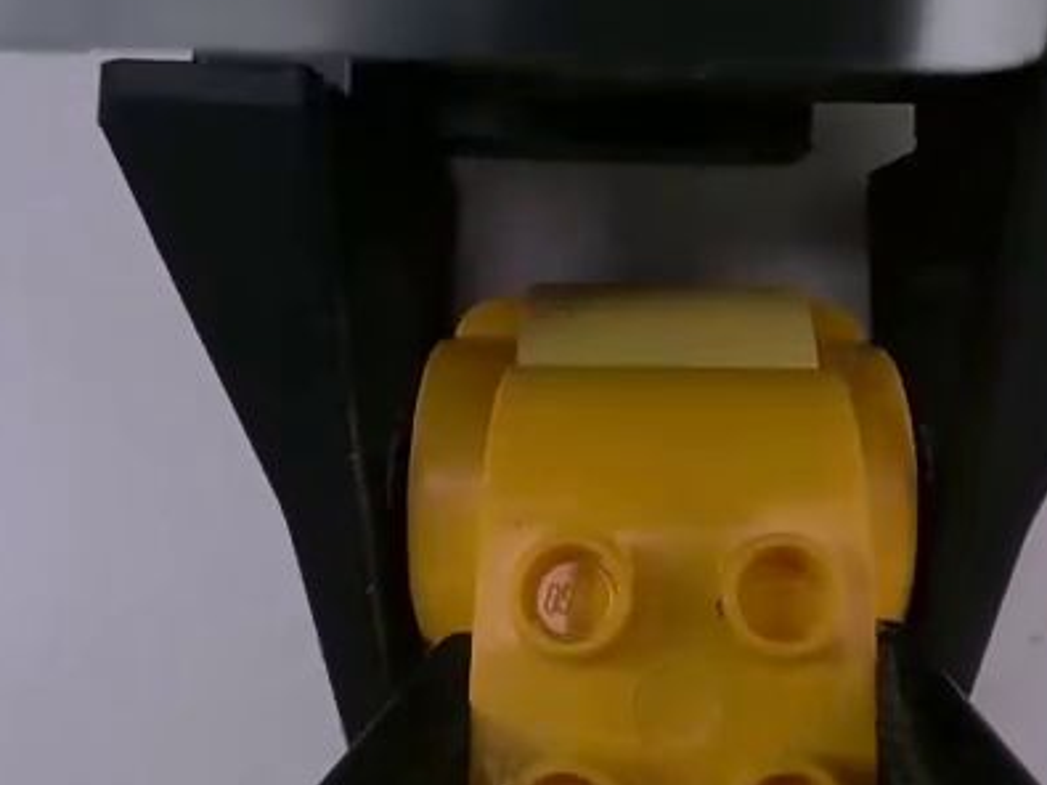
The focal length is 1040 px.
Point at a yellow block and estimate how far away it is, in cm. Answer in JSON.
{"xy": [671, 547], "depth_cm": 8.3}
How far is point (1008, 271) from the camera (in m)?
0.090
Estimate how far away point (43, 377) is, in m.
0.140
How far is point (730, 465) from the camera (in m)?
0.086
